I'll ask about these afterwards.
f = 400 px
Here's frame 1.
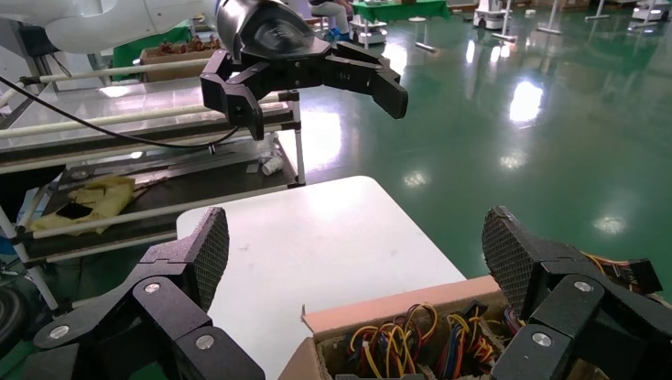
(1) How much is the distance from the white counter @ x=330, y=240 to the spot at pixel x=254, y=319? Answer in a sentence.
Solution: They're about 10.7 inches apart.
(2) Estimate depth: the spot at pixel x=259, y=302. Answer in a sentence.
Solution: The spot at pixel x=259, y=302 sits about 30.6 inches away.
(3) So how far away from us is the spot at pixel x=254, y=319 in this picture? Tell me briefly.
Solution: Approximately 29.2 inches.
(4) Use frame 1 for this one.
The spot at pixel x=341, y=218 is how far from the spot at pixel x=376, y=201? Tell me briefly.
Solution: Straight line: 4.7 inches.
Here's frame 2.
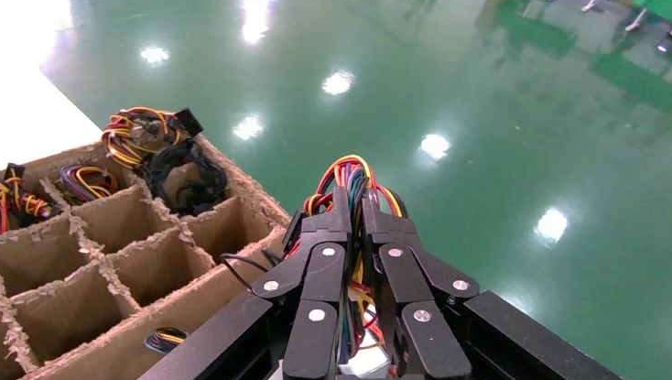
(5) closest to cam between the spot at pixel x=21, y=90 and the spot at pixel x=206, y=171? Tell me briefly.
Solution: The spot at pixel x=206, y=171.
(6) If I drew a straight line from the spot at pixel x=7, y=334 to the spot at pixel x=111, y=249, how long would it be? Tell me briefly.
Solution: Straight line: 7.3 inches.
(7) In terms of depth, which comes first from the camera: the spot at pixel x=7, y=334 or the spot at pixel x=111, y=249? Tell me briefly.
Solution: the spot at pixel x=7, y=334
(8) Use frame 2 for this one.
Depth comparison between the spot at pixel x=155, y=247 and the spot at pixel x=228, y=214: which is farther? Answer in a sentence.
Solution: The spot at pixel x=228, y=214 sits farther back.
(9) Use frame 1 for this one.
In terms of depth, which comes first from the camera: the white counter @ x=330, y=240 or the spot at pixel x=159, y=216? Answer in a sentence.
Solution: Pretty sure it's the white counter @ x=330, y=240.
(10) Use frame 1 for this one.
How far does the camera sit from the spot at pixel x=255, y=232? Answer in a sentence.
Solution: I'd estimate 38.3 inches.
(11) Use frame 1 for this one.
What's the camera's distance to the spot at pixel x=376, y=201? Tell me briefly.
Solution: Estimated at 42.4 inches.
